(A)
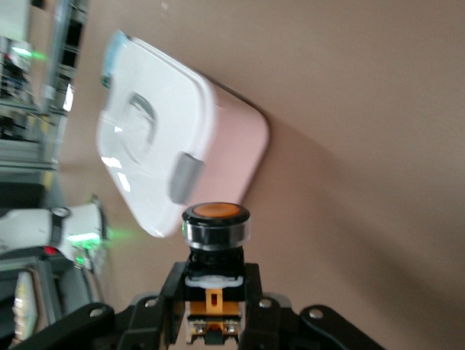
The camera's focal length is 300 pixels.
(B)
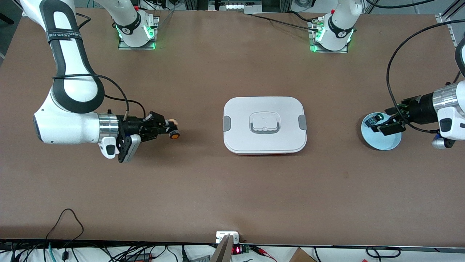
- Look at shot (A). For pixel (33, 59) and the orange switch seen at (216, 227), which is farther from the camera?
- Pixel (33, 59).
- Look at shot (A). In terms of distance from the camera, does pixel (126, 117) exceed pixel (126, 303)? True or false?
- False.
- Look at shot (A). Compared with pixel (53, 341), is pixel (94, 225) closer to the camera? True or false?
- False.
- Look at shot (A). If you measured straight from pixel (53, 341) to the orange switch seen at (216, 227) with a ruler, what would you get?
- 7 cm.
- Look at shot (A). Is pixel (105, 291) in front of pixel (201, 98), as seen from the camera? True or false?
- False.
